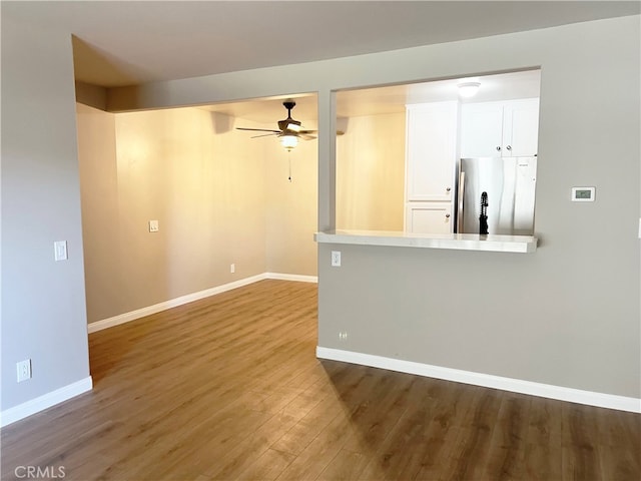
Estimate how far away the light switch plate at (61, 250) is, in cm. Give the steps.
Endpoints: (60, 240), (60, 261)
Physical size ~ 13.3 cm
Size in pixels = 261 - 240 = 21 px
Focal length ~ 430 px
Distance = focal length * physical size / size in pixels = 430 * 13.3 / 21 = 272.3 cm
